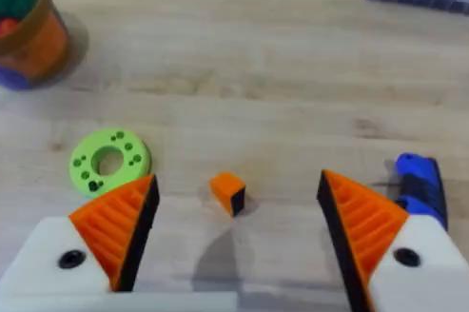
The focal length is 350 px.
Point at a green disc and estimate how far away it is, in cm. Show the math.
Position in the image: (108, 141)
Edges: (70, 175), (143, 143)
Size in pixels = √((143 - 70)² + (175 - 143)²) = 80 px
True size ≈ 8.8 cm
Depth = focal length × true size / size in pixels = 350 × 8.8 / 80 = 38.5 cm
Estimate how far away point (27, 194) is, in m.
0.406
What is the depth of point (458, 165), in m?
0.410
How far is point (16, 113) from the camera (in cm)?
44.7
